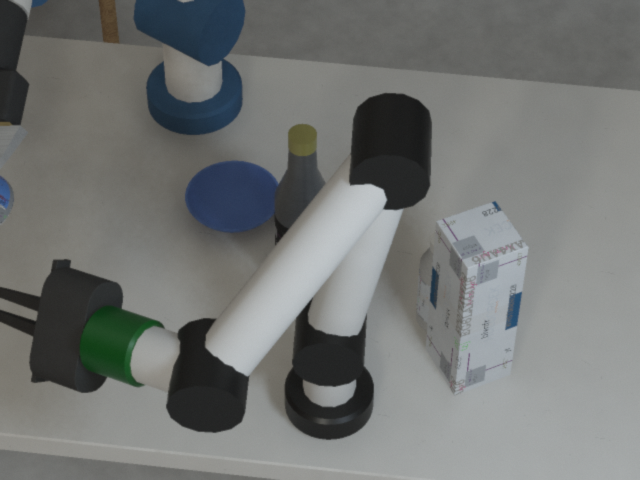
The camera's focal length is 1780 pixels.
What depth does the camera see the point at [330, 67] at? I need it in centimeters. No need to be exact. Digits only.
222
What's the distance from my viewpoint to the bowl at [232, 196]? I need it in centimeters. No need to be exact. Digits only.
207
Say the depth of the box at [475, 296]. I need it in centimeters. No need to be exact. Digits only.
177
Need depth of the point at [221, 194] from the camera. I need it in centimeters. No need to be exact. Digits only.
208
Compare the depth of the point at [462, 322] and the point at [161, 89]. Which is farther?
point at [161, 89]
